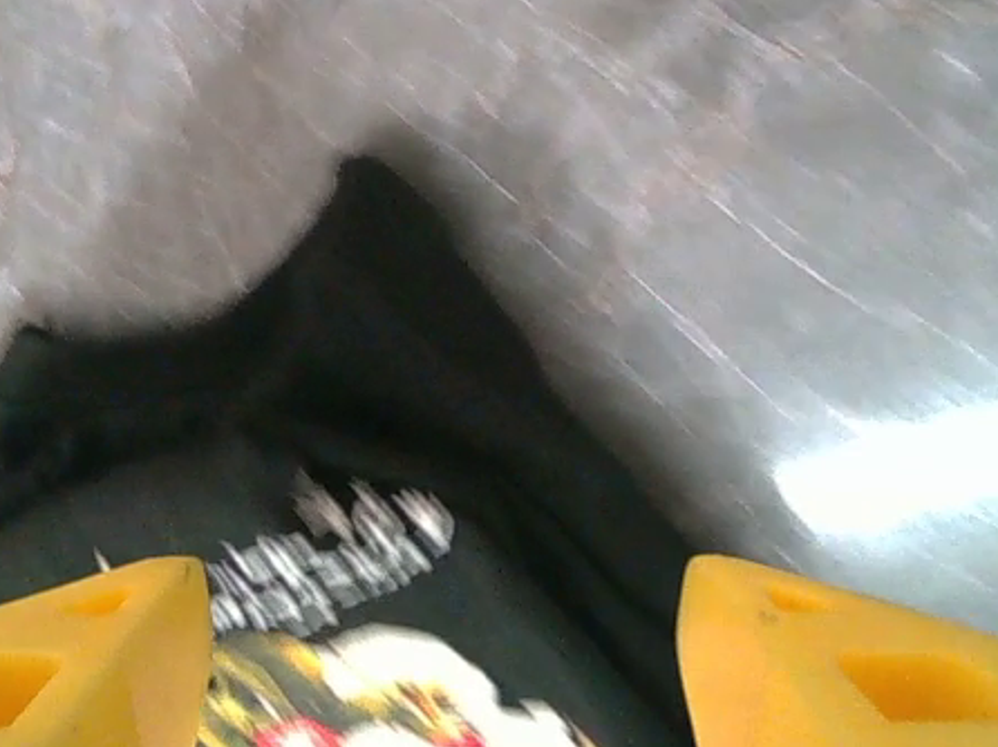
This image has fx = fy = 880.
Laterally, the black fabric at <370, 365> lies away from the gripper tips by 1.3 cm left.
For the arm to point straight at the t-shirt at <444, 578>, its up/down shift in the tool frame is 4.6 cm down.
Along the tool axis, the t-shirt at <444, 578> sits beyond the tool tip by 4.9 cm.
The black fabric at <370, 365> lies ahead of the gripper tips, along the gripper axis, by 6.6 cm.
